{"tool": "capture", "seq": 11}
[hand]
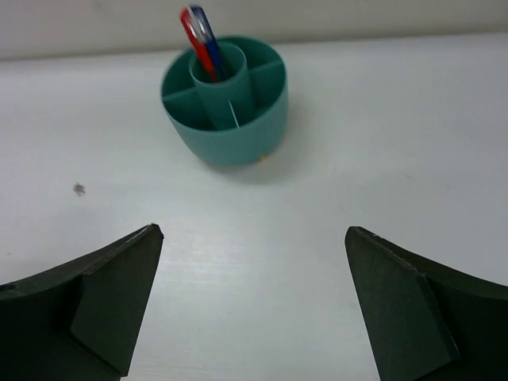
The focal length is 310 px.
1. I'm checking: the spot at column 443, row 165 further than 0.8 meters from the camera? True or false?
False.
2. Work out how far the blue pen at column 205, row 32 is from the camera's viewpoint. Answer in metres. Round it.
Roughly 0.33 meters.
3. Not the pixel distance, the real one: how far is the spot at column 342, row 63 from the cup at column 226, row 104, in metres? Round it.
I get 0.23 meters.
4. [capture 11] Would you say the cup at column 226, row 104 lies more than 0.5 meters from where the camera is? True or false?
False.
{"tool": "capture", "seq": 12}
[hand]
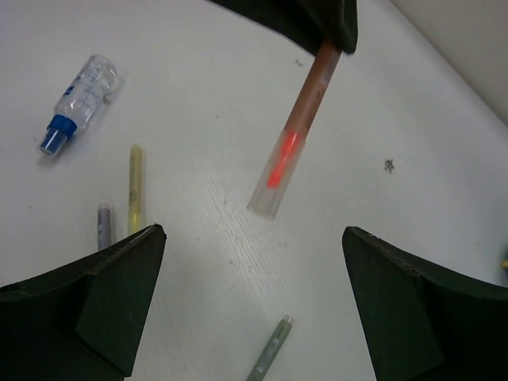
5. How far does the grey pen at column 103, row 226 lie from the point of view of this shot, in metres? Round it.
0.28 meters or so.
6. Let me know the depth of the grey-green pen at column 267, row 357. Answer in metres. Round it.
0.26 meters or so.
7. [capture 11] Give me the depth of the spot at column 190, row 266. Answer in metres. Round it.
0.37 meters from the camera.
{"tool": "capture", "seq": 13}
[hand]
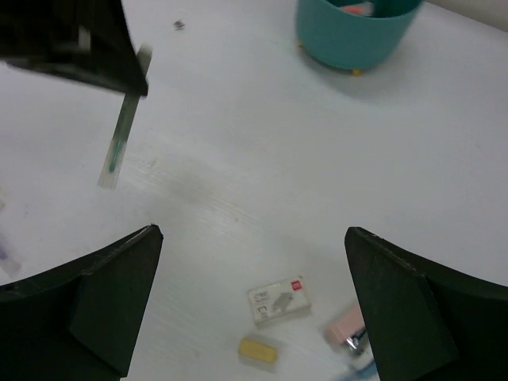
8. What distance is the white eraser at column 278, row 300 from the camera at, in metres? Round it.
Its depth is about 0.29 meters.
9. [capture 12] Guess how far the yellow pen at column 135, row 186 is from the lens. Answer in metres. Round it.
0.31 meters, roughly.
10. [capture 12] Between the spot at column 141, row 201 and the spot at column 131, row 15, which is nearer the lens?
the spot at column 141, row 201
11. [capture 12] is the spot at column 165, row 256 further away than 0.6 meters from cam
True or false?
False.
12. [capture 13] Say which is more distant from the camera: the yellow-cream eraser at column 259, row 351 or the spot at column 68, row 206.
Probably the spot at column 68, row 206.
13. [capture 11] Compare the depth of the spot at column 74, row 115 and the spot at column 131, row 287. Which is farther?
Probably the spot at column 74, row 115.
